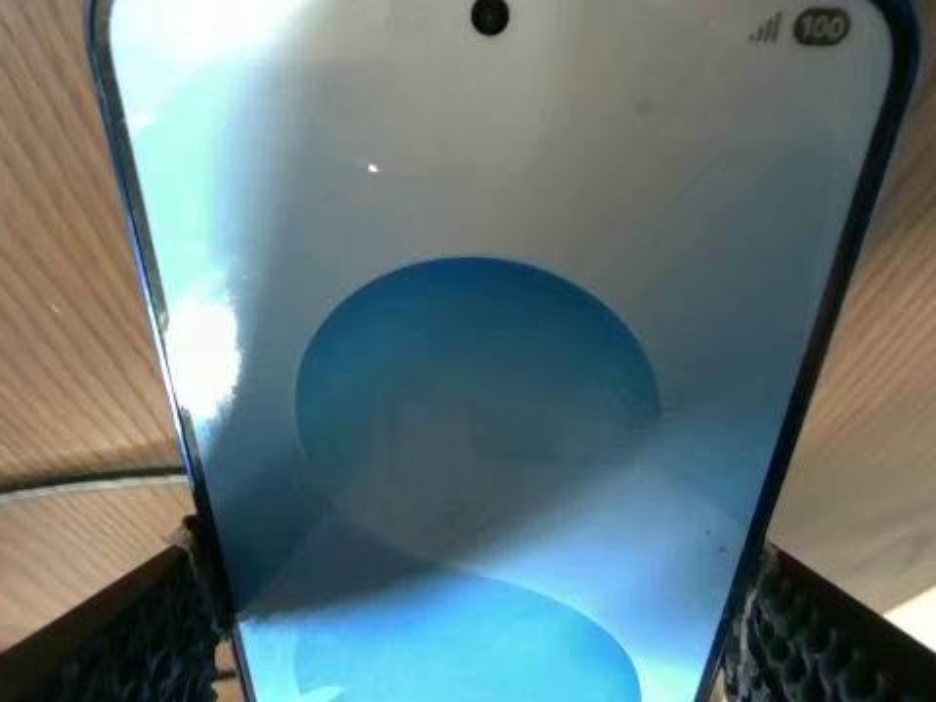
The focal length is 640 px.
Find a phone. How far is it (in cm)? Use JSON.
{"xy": [500, 207], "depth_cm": 6.2}
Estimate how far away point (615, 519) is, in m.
0.08
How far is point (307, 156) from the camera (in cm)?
6.2
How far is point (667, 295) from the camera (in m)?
0.07
